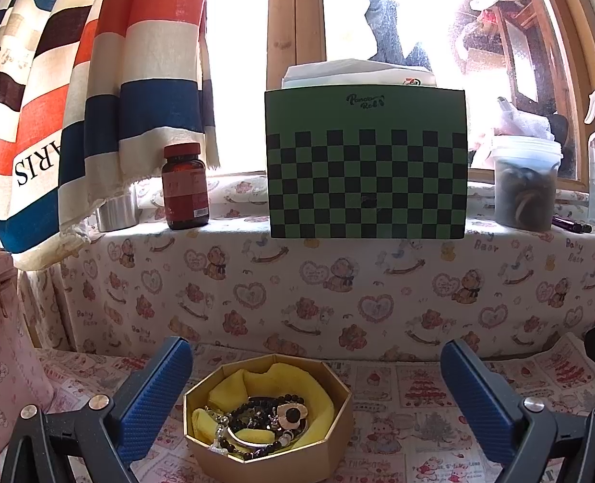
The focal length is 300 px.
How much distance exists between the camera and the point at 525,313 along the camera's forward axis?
0.818 feet

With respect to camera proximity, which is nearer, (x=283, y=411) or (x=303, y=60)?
(x=283, y=411)

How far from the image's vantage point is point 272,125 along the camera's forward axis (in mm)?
238

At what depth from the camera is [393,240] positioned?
26.5 centimetres

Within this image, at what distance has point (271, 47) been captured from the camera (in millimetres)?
402

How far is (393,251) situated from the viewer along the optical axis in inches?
10.54

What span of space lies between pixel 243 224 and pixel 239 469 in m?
0.252

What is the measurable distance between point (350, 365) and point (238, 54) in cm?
53.3

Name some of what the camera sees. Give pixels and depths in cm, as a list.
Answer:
- cloth-covered ledge (364, 289): 28.5 cm
- green checkered box (366, 179): 23.5 cm
- plastic tub (526, 183): 24.6 cm
- gold octagonal box (278, 464): 13.4 cm
- brown pill bottle (185, 188): 32.4 cm

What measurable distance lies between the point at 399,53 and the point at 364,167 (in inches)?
27.29

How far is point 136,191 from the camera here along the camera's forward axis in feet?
1.360

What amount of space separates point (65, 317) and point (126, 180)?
12.30 inches

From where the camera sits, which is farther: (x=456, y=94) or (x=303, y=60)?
(x=303, y=60)

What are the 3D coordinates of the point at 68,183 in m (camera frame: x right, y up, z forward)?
(-0.257, 0.068, 0.253)

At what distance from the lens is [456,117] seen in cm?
20.6

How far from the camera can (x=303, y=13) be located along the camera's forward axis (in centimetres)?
38.1

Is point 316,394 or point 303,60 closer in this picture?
point 316,394

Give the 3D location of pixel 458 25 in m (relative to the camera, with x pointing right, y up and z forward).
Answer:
(0.554, 0.787, 0.724)
